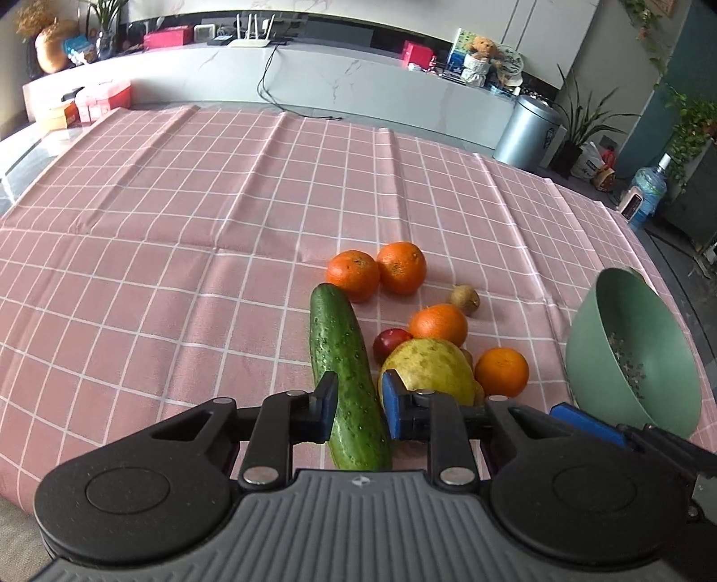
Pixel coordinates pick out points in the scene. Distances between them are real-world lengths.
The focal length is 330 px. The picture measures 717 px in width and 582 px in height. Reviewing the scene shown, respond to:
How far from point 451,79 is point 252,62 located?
38.97 inches

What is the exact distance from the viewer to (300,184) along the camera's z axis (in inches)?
14.67

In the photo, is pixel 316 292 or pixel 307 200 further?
pixel 307 200

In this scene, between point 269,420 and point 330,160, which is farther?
point 330,160

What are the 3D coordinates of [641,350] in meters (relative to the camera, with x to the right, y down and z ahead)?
(0.347, 0.063, 0.300)

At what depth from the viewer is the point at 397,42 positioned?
1427 mm

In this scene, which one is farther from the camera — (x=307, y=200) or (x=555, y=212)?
(x=555, y=212)

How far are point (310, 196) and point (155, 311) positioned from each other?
8.24 inches

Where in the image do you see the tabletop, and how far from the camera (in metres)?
(179, 251), 0.275 metres

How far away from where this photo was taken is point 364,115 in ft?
4.99

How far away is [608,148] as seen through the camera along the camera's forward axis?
1.78 meters

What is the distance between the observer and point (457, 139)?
5.266 feet

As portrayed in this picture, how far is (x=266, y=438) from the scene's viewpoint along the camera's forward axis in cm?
7.5

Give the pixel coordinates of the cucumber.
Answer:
(344, 372)

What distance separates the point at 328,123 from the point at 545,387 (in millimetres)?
488

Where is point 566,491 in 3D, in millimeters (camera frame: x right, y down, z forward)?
(40, 38, 48)

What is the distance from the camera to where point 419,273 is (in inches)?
11.03

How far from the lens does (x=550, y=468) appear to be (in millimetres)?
56

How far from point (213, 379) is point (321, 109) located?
5.328ft
